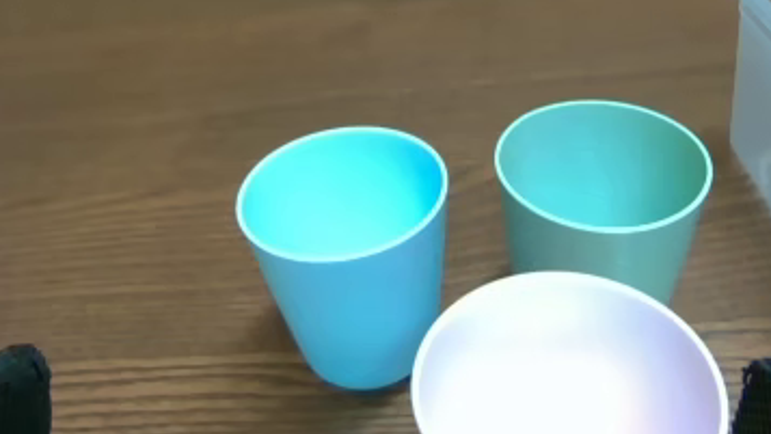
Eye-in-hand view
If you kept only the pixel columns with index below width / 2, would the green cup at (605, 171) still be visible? No
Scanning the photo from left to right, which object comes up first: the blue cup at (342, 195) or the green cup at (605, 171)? The blue cup
